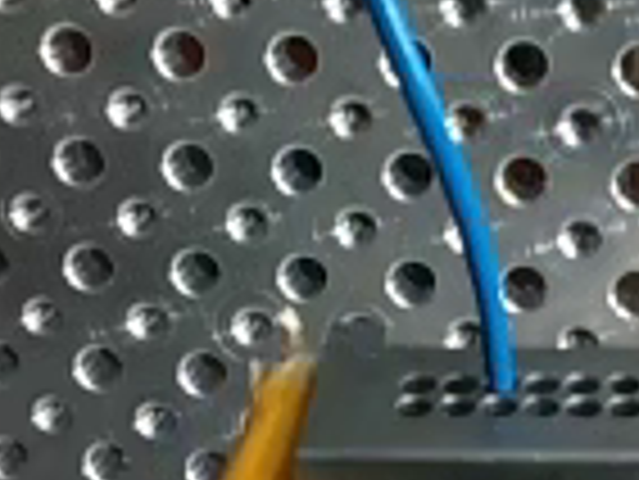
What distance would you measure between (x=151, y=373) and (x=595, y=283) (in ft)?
0.282

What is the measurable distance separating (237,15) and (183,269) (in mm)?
49

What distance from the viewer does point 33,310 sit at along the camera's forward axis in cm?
26.8

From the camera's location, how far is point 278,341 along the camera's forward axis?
0.256 m

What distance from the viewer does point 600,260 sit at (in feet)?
0.771

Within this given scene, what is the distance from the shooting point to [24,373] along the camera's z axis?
0.890ft

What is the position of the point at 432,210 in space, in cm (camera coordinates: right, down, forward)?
(2.0, -0.5, 24.0)

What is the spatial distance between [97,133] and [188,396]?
0.171ft

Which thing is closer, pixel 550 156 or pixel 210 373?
pixel 550 156

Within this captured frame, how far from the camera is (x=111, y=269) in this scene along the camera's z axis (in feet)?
0.862

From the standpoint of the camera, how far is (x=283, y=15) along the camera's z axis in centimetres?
23.5

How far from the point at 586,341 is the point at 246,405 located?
65 mm

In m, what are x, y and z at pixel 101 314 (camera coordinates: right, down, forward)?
(-0.040, 0.014, 0.263)

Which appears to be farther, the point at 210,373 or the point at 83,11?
the point at 210,373

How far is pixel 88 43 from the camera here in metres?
0.250

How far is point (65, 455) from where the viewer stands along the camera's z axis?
0.903 ft
